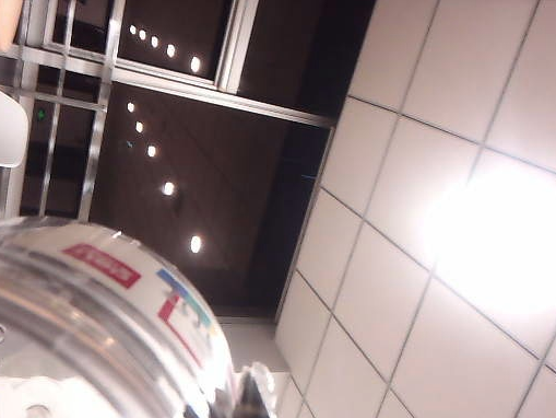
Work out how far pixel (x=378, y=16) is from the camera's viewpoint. 2.66 metres
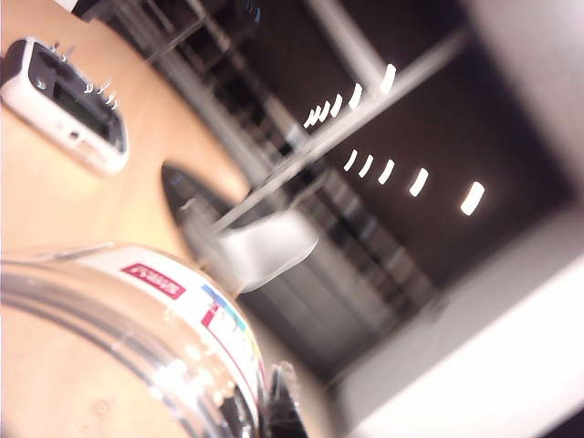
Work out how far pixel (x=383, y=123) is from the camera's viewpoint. 2.91 metres
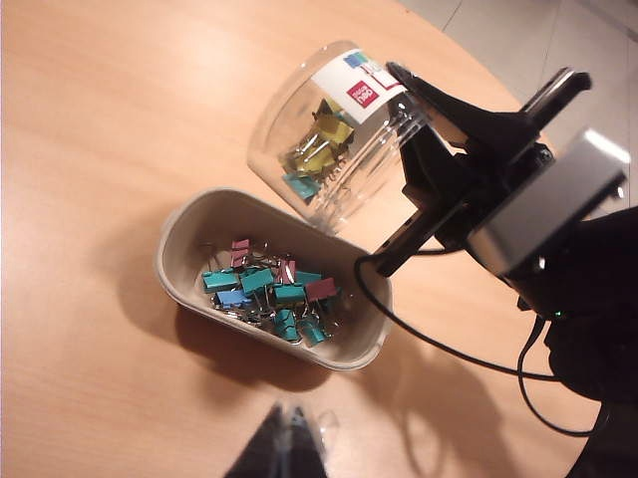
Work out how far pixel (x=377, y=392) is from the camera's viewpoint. 0.39 metres
